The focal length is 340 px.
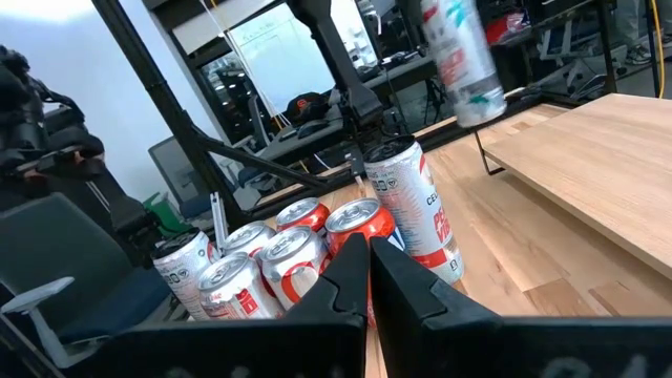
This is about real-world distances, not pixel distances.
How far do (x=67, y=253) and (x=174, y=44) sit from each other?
257.8 cm

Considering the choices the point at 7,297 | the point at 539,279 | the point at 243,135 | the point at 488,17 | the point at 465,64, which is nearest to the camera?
the point at 539,279

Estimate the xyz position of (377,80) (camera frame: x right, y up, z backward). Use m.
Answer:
(0.114, 0.364, -1.150)

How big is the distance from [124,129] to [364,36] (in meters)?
2.377

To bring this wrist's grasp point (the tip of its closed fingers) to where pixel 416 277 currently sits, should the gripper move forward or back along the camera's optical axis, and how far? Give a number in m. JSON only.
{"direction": "back", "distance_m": 0.035}

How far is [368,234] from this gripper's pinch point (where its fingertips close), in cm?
18.1

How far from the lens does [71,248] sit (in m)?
1.756

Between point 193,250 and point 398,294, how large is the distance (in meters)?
0.319

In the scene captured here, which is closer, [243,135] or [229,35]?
[229,35]

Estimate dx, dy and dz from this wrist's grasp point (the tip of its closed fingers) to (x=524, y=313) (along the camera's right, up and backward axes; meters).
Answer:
(0.143, -0.088, -0.179)

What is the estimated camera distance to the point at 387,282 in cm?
7.9

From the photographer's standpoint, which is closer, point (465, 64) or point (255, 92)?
point (465, 64)

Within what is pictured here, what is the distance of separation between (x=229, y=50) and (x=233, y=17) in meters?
0.327

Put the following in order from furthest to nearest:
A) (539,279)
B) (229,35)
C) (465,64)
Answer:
1. (229,35)
2. (465,64)
3. (539,279)

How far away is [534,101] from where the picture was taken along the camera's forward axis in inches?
27.93

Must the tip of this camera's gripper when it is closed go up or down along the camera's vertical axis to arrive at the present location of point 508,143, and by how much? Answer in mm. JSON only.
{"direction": "up", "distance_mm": 84}

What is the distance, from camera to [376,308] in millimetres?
91

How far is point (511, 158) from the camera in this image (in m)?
0.452

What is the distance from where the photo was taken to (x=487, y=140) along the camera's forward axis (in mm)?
653

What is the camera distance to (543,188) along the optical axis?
1.192 ft

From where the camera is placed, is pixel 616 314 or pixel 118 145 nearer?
pixel 616 314

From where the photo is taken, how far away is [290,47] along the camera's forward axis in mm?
3410

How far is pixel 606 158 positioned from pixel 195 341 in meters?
0.436

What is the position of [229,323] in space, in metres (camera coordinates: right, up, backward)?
(-0.012, -0.014, -0.036)

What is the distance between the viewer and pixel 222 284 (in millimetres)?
306

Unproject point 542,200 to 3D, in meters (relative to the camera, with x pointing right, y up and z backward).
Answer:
(0.244, -0.014, -0.417)

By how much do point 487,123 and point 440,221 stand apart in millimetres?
494
